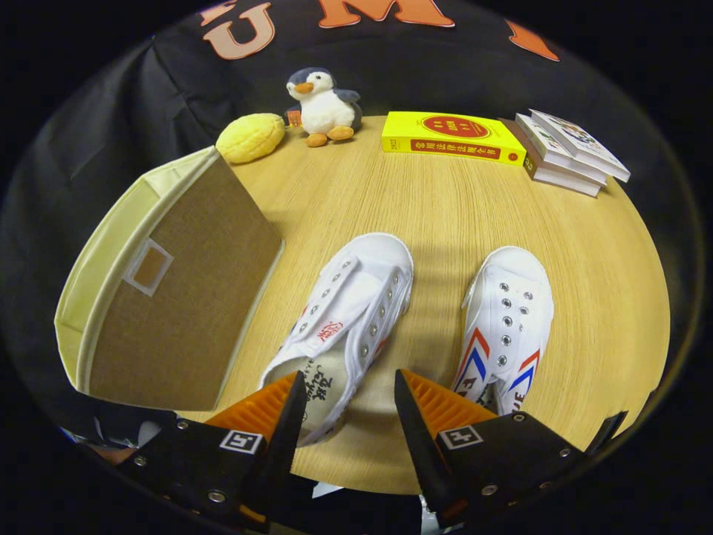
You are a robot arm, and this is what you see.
### does the point at (273, 187) sit closer to the lens than the point at (151, 245) does
Format: JSON
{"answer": false}

### Tell me the distance from the viewpoint to the point at (185, 299). [cm] No need to be exact. Format: JSON
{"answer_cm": 16}

### What is the true 3D distance from the point at (273, 187) to the point at (382, 376), in cm? No need to be exact. Format: JSON
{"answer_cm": 38}

